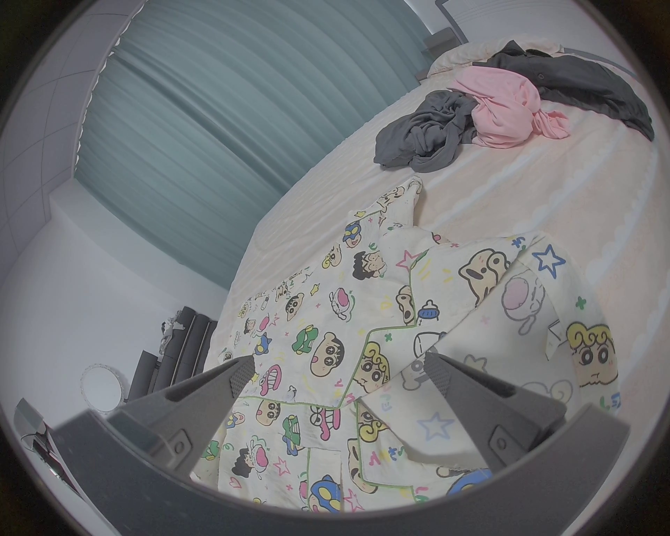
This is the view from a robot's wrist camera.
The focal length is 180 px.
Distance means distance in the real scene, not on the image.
Point (256, 138) and point (211, 362) are 146.3 centimeters apart.
Point (404, 349) lies at roughly 15.1 centimeters from the camera.
Looking at point (198, 330) and point (211, 362), the one further back is point (198, 330).
Of point (183, 282) and point (389, 186), the more distant from the viewpoint is point (183, 282).
In this photo, of point (464, 305) and point (256, 138), the more distant one is point (256, 138).
